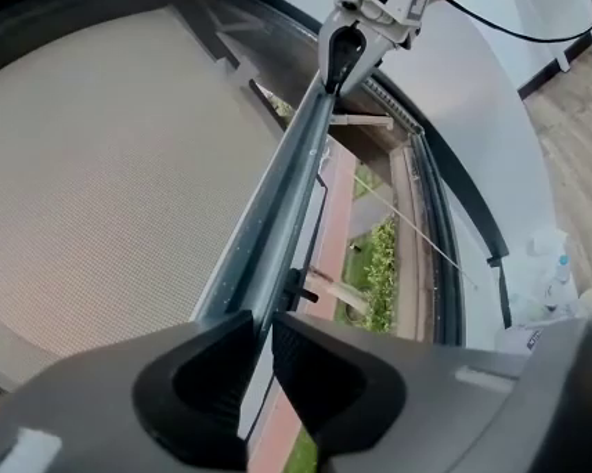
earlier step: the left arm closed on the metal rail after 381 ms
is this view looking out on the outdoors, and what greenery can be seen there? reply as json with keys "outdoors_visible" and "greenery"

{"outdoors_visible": true, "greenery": ["grass", "bush"]}

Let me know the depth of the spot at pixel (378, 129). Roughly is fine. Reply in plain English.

From the look of it, the spot at pixel (378, 129) is 56 cm from the camera.

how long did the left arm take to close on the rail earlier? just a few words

381 ms

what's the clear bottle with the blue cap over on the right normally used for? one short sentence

it's normally used for holding a liquid such as water.

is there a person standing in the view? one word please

no

